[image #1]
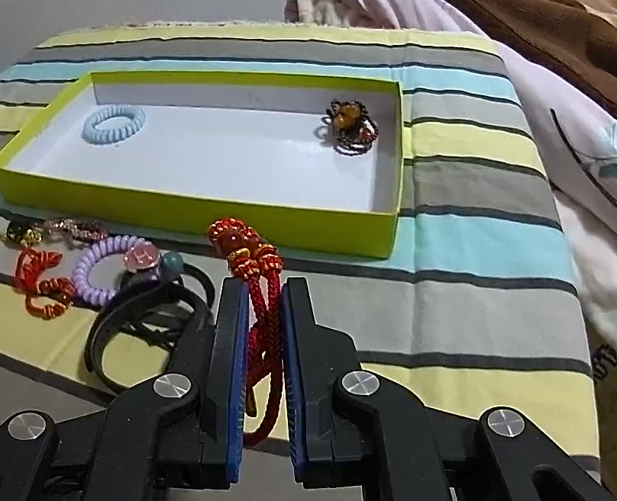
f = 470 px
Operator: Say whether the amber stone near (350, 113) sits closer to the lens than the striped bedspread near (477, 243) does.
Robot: no
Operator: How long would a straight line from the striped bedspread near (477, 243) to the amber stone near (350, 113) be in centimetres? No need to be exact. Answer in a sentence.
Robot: The striped bedspread near (477, 243) and the amber stone near (350, 113) are 13 cm apart.
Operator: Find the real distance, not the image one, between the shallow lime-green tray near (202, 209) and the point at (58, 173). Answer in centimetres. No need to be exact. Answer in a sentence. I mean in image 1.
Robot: A straight line from the shallow lime-green tray near (202, 209) to the point at (58, 173) would be 15 cm long.
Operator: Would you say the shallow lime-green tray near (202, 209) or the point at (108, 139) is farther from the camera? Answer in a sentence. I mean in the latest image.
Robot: Comparing how far the shallow lime-green tray near (202, 209) and the point at (108, 139) are from the camera, the farther is the point at (108, 139).
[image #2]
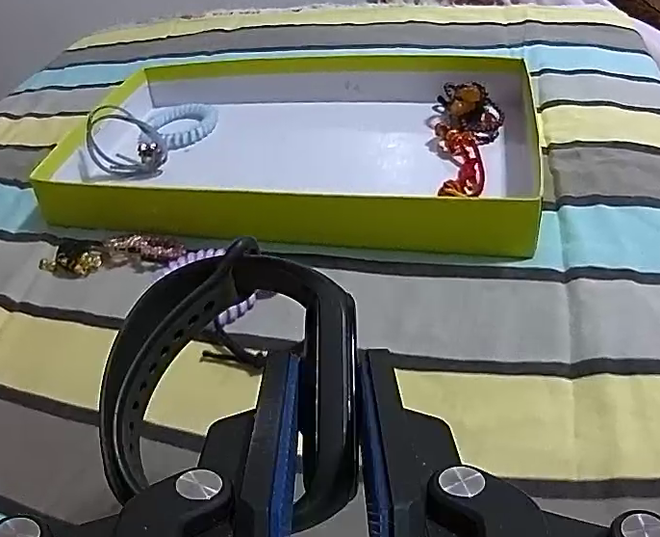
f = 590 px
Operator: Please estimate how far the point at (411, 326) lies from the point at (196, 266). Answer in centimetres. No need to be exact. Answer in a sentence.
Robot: In the real scene, the point at (411, 326) and the point at (196, 266) are separated by 13 cm, point to point.
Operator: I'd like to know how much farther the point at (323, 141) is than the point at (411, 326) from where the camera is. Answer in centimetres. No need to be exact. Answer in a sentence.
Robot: The camera's distance to the point at (323, 141) is greater than its distance to the point at (411, 326) by 11 cm.
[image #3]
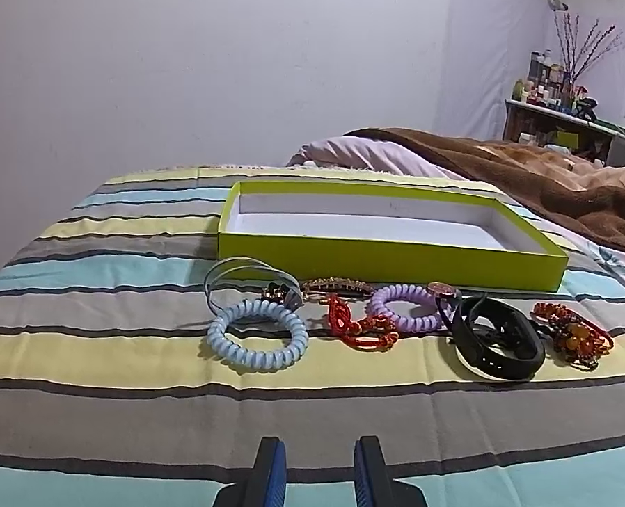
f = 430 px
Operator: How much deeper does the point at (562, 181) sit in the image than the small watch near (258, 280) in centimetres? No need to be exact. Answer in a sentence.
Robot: The front-to-back separation from the small watch near (258, 280) back to the point at (562, 181) is 72 cm.
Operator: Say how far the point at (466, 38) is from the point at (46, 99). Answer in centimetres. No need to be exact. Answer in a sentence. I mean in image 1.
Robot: The real-world distance between the point at (466, 38) and the point at (46, 99) is approximately 46 cm.
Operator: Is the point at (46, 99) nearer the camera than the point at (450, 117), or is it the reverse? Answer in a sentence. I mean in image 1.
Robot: Looking at the point at (46, 99) and the point at (450, 117), the camera sits closer to the point at (450, 117).
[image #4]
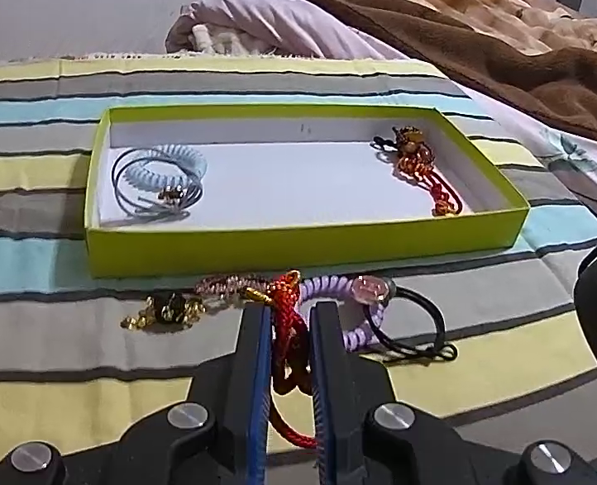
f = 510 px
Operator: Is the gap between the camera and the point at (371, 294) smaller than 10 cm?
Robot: no
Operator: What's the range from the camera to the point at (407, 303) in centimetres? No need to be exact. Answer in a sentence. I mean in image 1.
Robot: The picture puts the point at (407, 303) at a depth of 24 cm.
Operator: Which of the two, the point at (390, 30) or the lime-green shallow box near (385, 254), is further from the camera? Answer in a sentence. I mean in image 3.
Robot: Of the two, the point at (390, 30) and the lime-green shallow box near (385, 254), the farther is the point at (390, 30).
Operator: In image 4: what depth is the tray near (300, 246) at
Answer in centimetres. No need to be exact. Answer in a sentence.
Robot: Along the camera's viewing axis, the tray near (300, 246) is 29 cm out.
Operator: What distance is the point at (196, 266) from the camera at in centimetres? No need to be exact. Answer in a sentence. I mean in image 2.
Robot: The camera sees the point at (196, 266) at a depth of 13 cm.
